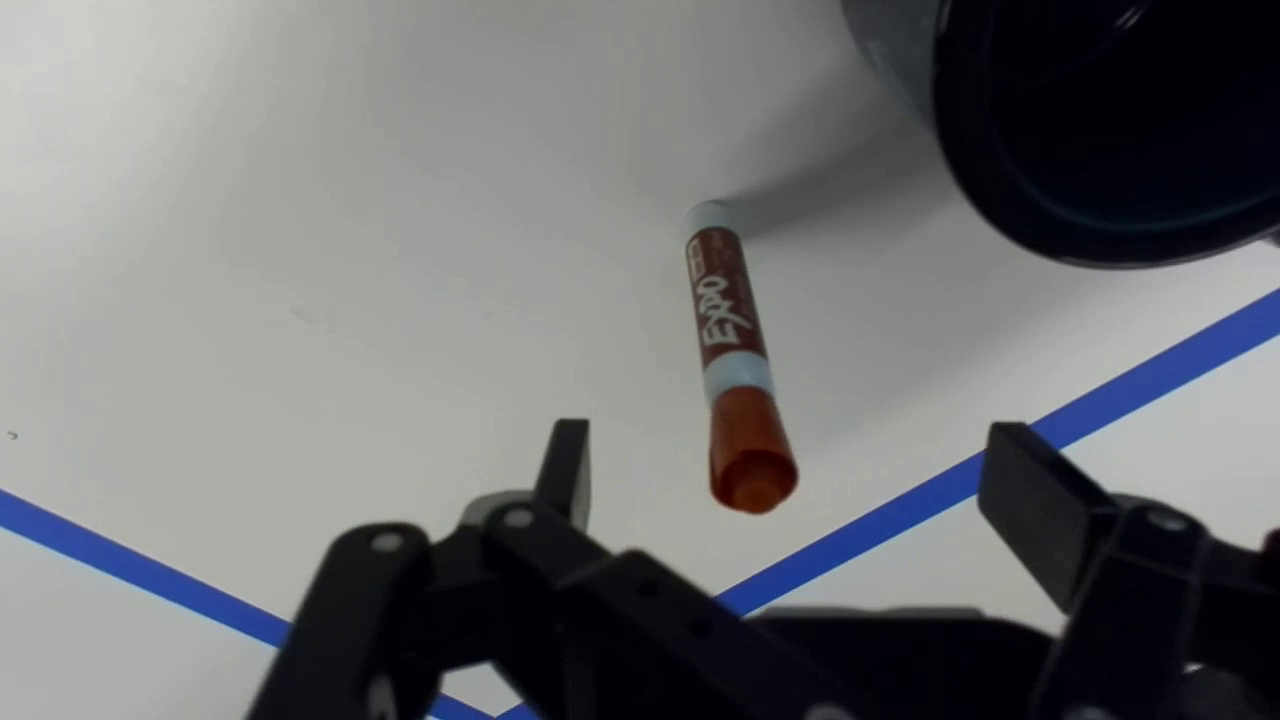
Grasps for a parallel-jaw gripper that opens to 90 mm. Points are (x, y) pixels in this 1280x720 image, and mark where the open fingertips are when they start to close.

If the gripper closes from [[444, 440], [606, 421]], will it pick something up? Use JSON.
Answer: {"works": false, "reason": "misses"}

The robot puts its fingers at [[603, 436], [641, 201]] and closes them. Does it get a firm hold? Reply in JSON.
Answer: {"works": false, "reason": "misses"}

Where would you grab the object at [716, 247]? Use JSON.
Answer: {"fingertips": [[653, 409], [819, 374]]}

